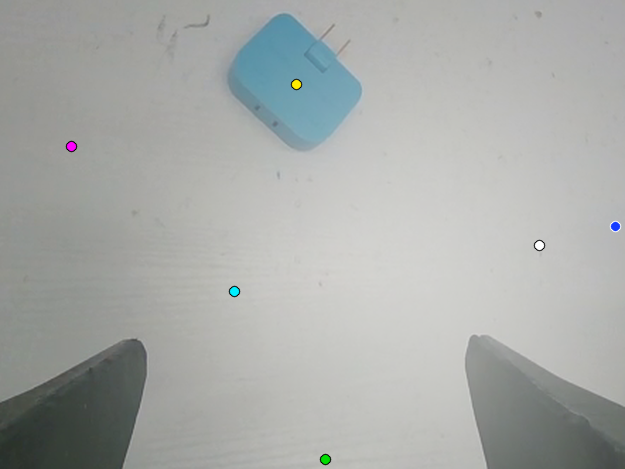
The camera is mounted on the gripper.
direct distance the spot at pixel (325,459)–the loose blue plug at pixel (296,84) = 199 mm
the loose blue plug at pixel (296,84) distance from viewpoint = 298 mm
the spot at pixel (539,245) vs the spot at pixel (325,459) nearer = The spot at pixel (325,459)
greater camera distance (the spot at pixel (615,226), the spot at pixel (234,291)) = The spot at pixel (615,226)
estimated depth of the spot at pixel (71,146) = 265 mm
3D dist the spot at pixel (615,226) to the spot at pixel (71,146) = 366 mm
